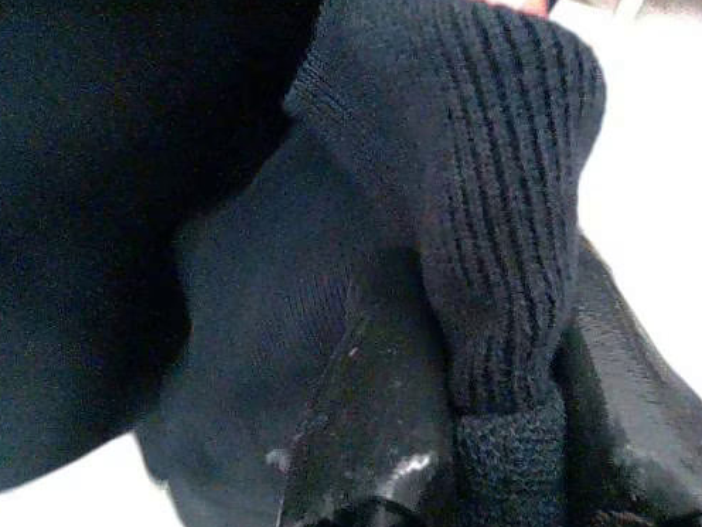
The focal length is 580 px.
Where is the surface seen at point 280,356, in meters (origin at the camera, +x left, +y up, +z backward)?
(0.014, -0.019, -0.121)

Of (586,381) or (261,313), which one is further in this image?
(261,313)

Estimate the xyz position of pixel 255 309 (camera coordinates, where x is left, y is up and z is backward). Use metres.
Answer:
(0.021, -0.010, -0.127)

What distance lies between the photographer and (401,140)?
0.228ft

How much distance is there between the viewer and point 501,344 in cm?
6.0

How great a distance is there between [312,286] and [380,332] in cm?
4.9

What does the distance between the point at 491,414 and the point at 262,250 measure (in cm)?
7.7

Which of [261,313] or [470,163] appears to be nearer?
[470,163]

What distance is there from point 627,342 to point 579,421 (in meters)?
0.010

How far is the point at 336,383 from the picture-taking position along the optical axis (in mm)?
62

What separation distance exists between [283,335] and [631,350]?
0.074 m

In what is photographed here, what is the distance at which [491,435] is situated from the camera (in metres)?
0.059

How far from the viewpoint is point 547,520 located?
6.0cm

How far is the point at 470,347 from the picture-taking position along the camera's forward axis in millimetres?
61

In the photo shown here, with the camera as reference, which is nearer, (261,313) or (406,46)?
(406,46)

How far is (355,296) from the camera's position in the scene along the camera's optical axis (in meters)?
0.072

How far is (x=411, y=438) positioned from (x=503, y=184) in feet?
0.087

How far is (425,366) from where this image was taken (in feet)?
0.197

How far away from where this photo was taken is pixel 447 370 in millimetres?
63

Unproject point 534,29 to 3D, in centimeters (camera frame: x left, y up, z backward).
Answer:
(-1.8, 2.3, -5.6)
